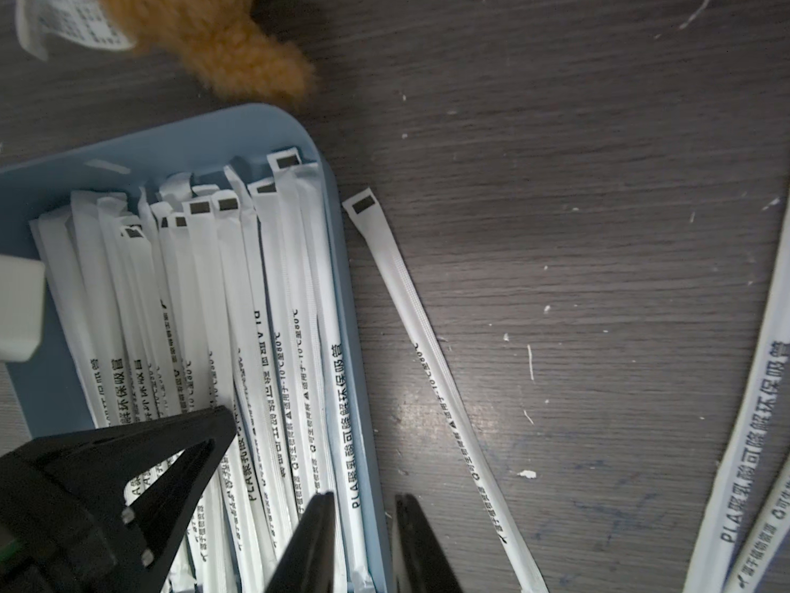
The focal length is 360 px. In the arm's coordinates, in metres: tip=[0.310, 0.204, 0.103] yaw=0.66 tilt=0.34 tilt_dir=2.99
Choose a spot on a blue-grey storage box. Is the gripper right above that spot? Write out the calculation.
Blue-grey storage box: at (5, 197)
Where the gripper would land: (420, 371)
Gap right in the picture ≈ -0.194 m
Gap up in the picture ≈ 0.078 m
Picture right, in the arm's axes = (cos(yaw), sin(yaw)) = (cos(0.66), sin(0.66)) = (0.790, 0.613)
Picture up, in the arm's axes = (-sin(yaw), cos(yaw)) = (-0.613, 0.790)
Move = gap right · picture right + gap up · picture up = -0.194 · (0.790, 0.613) + 0.078 · (-0.613, 0.790) = (-0.201, -0.057) m
New position = tip + move = (0.310, 0.204) + (-0.201, -0.057) = (0.109, 0.147) m
Length of the move = √((-0.201)² + (-0.057)²) = 0.209 m
Lined up (within 0.02 m)? 0.209 ≥ 0.02, so no
